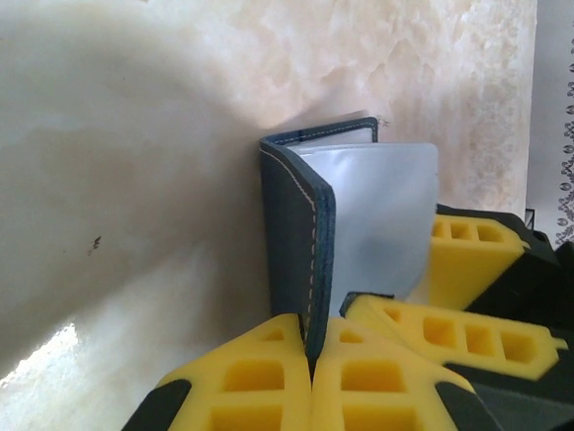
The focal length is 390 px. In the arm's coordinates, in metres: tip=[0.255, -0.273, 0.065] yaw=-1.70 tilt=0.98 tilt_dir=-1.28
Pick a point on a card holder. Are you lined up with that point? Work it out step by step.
Card holder: at (350, 199)
Spot straight below the gripper: (185, 293)
Offset right in the picture ~ 0.050 m
Offset up in the picture ~ 0.029 m
Picture right, in the arm's axes = (cos(yaw), sin(yaw)) = (cos(-1.70), sin(-1.70)) = (-0.129, -0.992)
Picture up, in the arm's axes = (-sin(yaw), cos(yaw)) = (0.992, -0.129)
Move = offset right * picture right + offset up * picture up = 0.050 * (-0.129, -0.992) + 0.029 * (0.992, -0.129) = (0.022, -0.053) m
New position = tip + move = (0.255, -0.273) + (0.022, -0.053) = (0.277, -0.326) m
Distance to move = sqrt(0.022**2 + (-0.053)**2) = 0.057 m
Lined up (within 0.02 m)? 0.057 >= 0.02, so no
